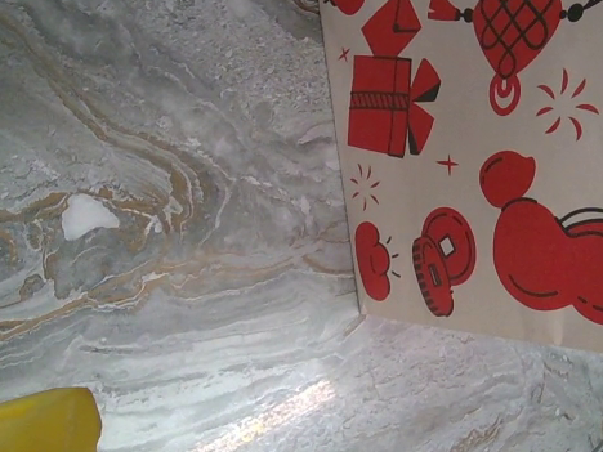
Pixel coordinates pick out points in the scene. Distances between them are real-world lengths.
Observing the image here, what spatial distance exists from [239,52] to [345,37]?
5.5 cm

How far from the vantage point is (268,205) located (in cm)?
25.8

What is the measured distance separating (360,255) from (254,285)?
0.061 metres

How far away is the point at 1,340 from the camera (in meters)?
0.200

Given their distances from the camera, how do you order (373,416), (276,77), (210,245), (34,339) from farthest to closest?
(373,416) → (276,77) → (210,245) → (34,339)

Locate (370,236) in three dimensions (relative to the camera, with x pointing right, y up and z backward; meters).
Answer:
(0.037, -0.005, -0.265)

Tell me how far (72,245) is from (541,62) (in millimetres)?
191

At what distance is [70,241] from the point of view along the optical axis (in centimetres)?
21.3

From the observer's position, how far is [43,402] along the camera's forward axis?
0.087m

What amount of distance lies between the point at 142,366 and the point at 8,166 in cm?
9.7

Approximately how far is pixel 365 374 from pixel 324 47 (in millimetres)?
184

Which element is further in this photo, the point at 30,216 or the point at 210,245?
the point at 210,245

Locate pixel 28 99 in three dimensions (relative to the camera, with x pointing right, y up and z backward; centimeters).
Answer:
(-10.8, 5.0, -20.8)

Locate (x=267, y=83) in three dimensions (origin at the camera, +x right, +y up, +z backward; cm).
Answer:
(-1.7, 7.3, -26.0)

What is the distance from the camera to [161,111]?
23.3 cm

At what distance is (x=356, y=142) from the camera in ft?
0.873

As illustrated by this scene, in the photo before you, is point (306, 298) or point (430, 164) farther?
point (306, 298)

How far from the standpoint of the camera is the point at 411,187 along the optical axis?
233 mm

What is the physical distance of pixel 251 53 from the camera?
0.257 m

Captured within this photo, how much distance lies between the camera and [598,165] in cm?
15.1

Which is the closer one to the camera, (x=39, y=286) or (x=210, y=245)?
(x=39, y=286)

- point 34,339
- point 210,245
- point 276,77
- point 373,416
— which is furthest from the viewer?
point 373,416

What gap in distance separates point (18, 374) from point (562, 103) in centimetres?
22.1
